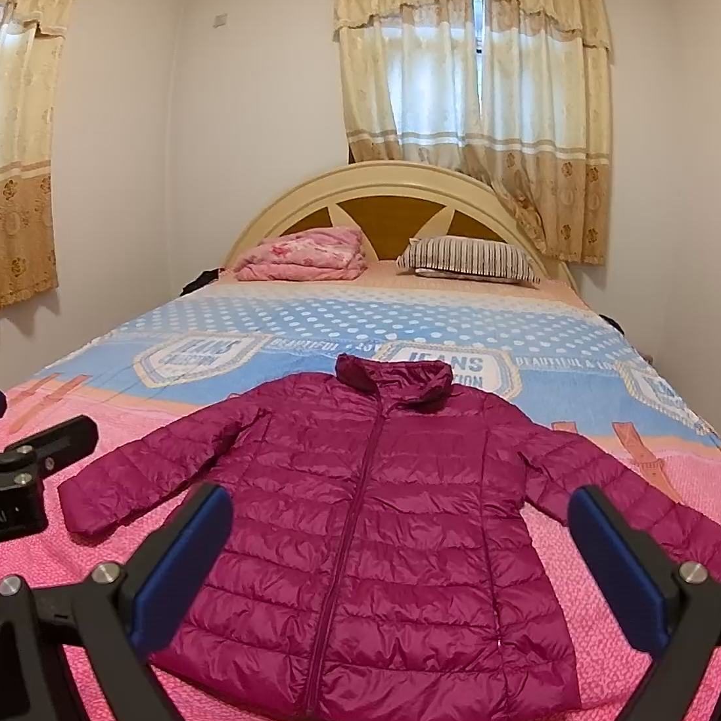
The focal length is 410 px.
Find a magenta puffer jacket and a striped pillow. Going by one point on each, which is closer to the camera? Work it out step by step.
Magenta puffer jacket: pixel (377, 586), depth ≈ 33.3 cm
Striped pillow: pixel (454, 257), depth ≈ 169.8 cm
Depths: 33.3 < 169.8
Closer to the camera: magenta puffer jacket
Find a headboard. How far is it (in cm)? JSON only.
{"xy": [395, 201], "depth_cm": 188.6}
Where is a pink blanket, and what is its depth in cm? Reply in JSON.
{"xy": [315, 254], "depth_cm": 164.1}
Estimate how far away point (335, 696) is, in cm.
24.0
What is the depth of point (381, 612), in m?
0.307
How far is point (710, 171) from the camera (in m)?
1.272
